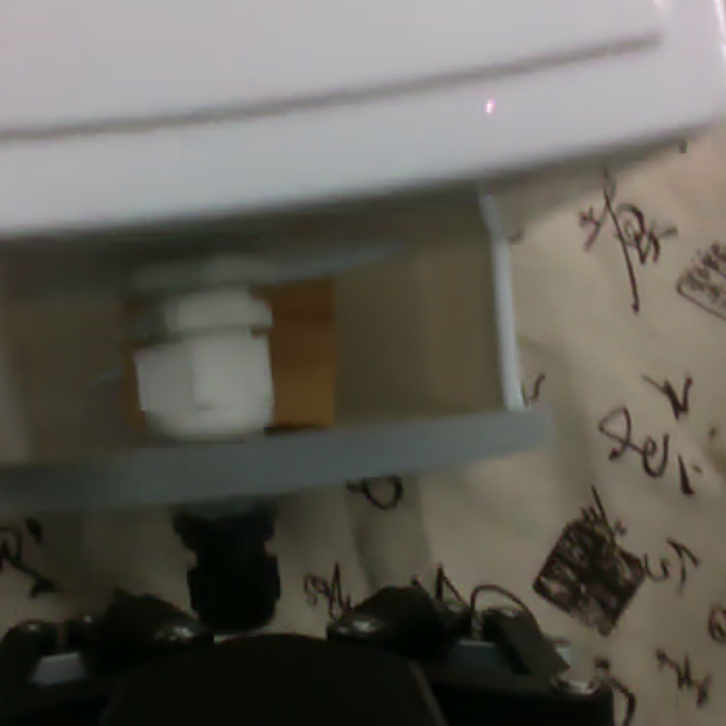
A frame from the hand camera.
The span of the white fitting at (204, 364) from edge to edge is 1.0 inches.
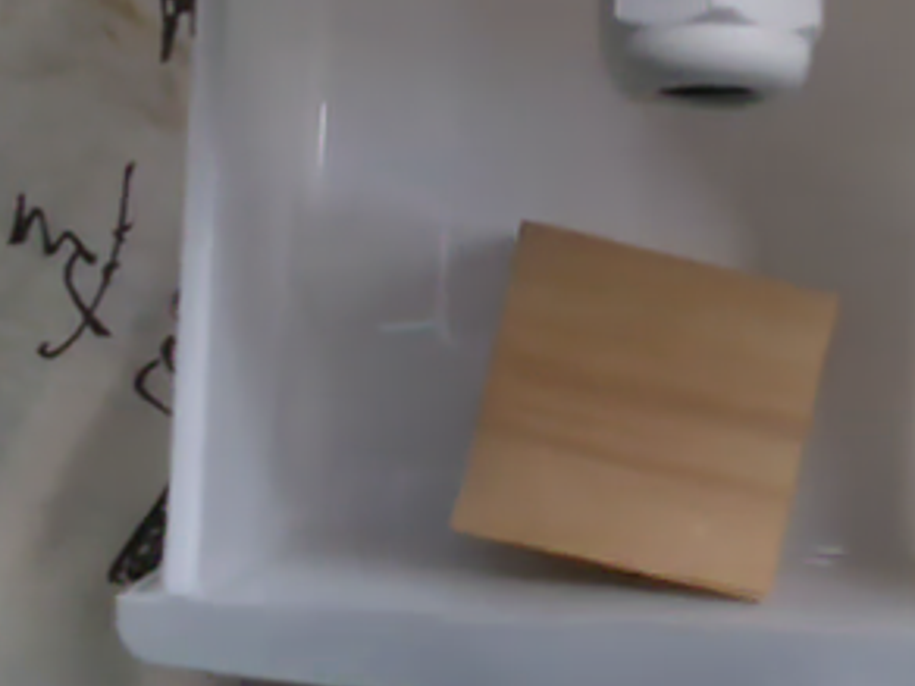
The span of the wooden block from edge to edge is 2.3 inches.
